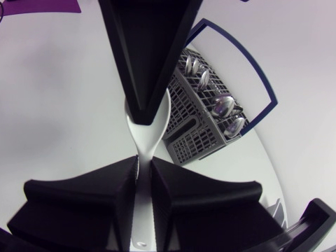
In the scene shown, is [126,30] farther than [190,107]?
No

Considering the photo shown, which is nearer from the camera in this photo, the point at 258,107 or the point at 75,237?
the point at 75,237

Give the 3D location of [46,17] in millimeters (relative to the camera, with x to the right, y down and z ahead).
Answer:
(-366, -340, 294)

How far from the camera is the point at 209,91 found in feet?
0.919

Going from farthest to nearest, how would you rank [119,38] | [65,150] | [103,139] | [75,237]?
[103,139], [65,150], [119,38], [75,237]

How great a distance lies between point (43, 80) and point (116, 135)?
18.0cm

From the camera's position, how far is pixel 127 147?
10.40 inches

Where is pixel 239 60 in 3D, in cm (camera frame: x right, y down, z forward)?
(34.2, -29.6, 64.9)

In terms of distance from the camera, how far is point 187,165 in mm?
320

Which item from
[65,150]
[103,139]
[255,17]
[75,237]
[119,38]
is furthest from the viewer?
[255,17]

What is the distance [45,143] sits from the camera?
18.1 cm

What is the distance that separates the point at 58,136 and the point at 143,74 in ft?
0.662

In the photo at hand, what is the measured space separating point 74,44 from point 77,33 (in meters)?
0.059

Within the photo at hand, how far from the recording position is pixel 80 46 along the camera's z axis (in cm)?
31.9

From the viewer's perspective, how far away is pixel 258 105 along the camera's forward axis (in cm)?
64.3

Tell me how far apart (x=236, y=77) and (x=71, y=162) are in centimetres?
73.2

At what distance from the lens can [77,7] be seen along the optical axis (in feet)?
1.338

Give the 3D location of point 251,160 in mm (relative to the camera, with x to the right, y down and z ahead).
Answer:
(301, 122, 505)

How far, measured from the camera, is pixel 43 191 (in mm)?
37

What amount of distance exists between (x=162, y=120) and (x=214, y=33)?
2.590 feet

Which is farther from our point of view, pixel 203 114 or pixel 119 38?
pixel 203 114

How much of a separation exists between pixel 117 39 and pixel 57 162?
0.201 m

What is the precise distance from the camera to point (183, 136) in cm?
27.5
